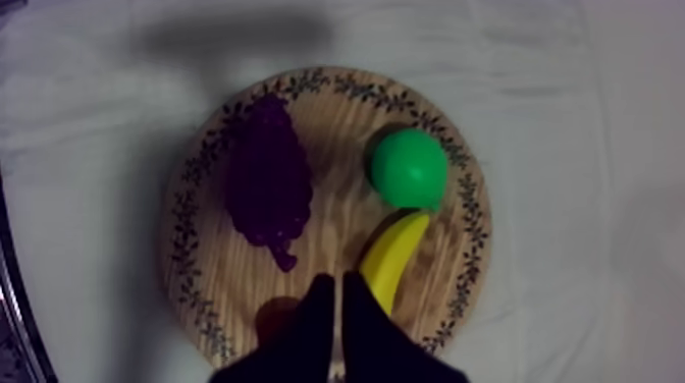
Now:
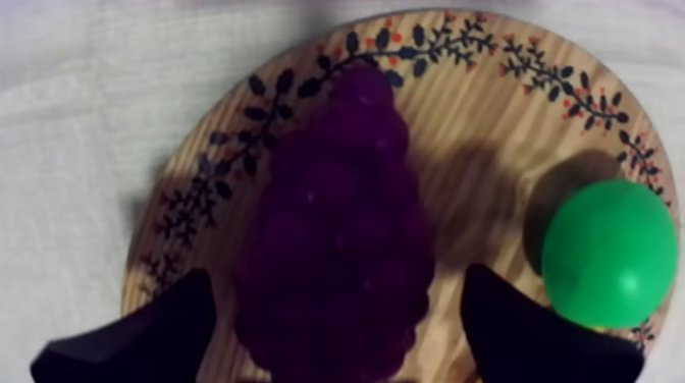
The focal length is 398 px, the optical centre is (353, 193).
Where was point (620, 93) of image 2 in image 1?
[405, 91]
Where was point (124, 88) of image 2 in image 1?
[160, 115]
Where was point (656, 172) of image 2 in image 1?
[444, 129]
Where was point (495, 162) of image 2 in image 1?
[340, 134]
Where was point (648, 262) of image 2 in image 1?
[419, 159]
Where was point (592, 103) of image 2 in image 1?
[388, 99]
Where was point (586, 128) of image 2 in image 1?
[387, 112]
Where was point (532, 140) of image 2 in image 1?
[357, 121]
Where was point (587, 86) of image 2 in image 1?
[384, 91]
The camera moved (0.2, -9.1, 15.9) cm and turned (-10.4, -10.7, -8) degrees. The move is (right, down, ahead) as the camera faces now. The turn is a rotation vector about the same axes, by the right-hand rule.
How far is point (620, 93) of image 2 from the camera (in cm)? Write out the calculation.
In image 1: (405, 91)
Lens distortion: too large to triangulate
Depth ≈ 14.5 cm
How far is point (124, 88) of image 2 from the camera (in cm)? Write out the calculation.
In image 1: (160, 115)
Lens distortion: too large to triangulate
Depth ≈ 13.2 cm
